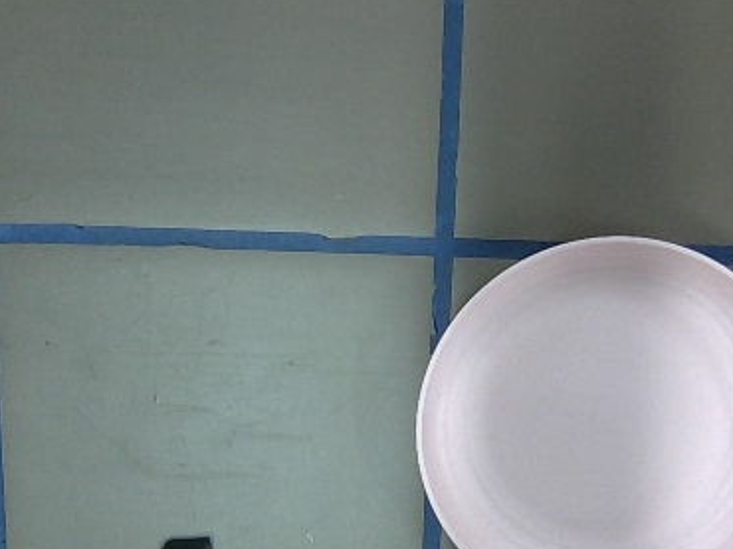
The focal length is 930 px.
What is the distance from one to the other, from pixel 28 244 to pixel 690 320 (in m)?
0.345

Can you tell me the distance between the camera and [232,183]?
485 millimetres

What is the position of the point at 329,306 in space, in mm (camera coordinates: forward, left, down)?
(488, 19, 17)

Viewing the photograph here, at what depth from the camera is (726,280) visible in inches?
17.54

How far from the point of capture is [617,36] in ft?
1.513

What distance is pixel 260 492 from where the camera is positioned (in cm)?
50.2

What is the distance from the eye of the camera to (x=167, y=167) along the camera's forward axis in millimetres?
486

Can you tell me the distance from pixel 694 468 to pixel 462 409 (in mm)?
128

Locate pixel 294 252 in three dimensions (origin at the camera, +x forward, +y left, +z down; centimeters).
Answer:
(48.6, 3.7, -1.1)

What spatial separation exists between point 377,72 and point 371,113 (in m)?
0.021

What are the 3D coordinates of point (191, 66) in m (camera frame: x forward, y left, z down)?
(0.480, 0.088, -0.104)

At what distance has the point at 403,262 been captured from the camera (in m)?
0.482

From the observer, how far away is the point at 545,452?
48.2 centimetres

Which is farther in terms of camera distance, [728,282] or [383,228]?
[383,228]

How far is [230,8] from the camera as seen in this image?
1.559 feet

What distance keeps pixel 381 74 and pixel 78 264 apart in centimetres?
18.6

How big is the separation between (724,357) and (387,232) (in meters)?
0.185

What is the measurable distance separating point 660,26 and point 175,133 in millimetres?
249

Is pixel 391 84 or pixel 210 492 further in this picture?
pixel 210 492

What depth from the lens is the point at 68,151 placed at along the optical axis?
489 mm
